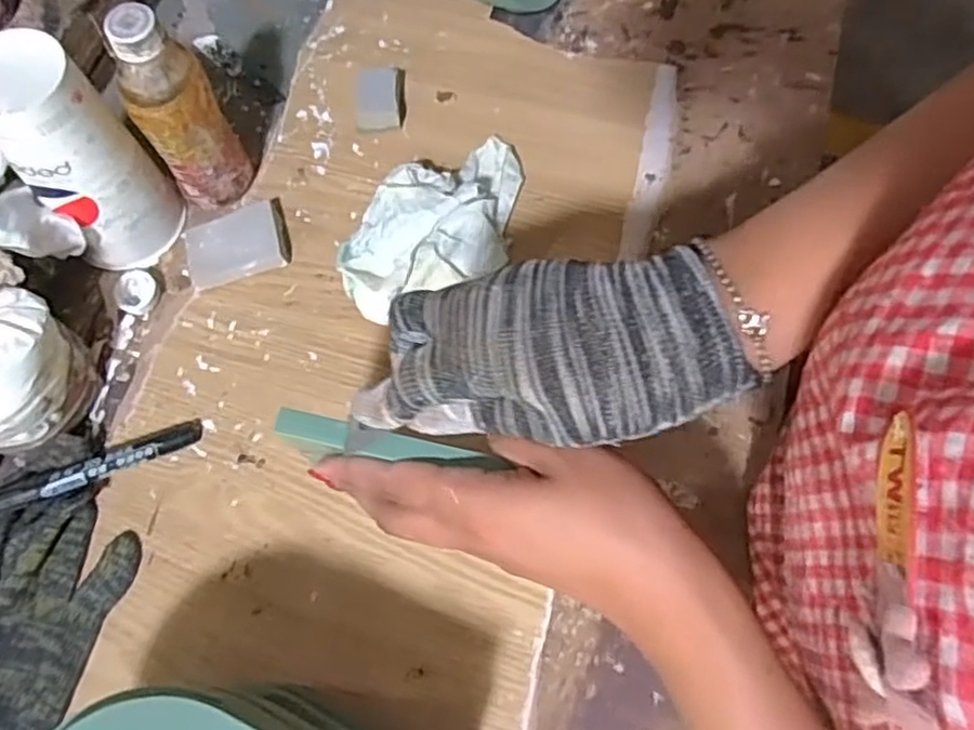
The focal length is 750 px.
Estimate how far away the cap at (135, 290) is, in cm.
53.3
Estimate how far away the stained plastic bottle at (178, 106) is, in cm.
49.7
